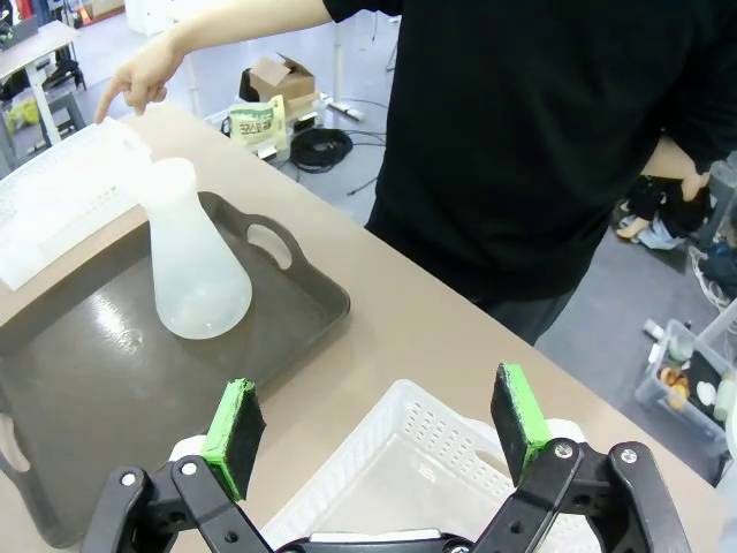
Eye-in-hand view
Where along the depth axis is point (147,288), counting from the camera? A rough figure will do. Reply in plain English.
Measured from the camera, point (147,288) is 44 cm away.

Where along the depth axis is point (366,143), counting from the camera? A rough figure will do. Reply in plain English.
Measured from the camera, point (366,143) is 226 cm away.

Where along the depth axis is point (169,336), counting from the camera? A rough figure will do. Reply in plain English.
Measured from the camera, point (169,336) is 40 cm away.

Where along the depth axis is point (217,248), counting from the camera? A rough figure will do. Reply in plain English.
Measured from the camera, point (217,248) is 36 cm away.

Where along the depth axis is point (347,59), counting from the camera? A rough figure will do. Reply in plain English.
Measured from the camera, point (347,59) is 315 cm away.

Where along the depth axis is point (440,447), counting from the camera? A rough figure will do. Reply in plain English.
Measured from the camera, point (440,447) is 32 cm away.

